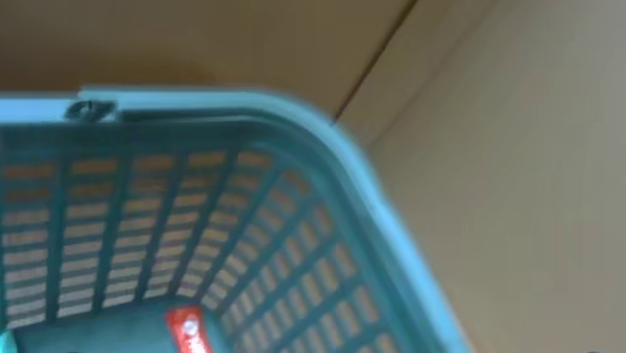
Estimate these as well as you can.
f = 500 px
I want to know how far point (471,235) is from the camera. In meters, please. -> 0.659
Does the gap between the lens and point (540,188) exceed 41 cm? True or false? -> true
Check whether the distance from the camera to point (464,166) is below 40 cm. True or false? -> false
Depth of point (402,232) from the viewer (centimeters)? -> 31.5
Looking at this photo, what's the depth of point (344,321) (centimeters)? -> 34.4
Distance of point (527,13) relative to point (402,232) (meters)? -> 0.374
